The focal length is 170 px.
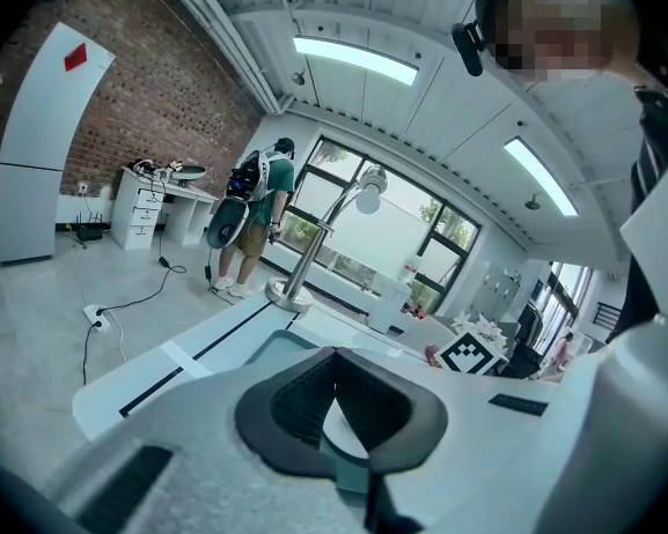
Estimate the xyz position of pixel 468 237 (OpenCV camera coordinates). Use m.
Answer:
(2.615, -0.563, 2.895)

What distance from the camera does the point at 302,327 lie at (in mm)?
428

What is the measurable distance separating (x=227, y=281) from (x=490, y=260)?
168.34 inches

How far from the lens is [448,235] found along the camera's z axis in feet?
9.60

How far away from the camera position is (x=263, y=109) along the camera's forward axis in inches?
95.54

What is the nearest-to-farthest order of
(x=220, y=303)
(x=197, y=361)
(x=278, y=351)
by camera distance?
1. (x=197, y=361)
2. (x=278, y=351)
3. (x=220, y=303)

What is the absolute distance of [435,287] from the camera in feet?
10.15

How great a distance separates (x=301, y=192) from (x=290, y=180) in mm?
1759

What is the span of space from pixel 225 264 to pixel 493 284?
3854 millimetres

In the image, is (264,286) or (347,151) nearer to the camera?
(264,286)

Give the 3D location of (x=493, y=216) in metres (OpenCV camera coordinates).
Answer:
(2.895, -0.896, 2.449)

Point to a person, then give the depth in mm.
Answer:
(270, 198), 1482 mm

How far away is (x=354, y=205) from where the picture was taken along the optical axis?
3.00m

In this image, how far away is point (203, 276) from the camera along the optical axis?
5.581 feet

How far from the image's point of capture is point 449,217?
2869mm

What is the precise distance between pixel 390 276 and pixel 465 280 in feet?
4.56

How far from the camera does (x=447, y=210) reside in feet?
9.35

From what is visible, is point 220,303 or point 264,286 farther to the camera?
point 264,286
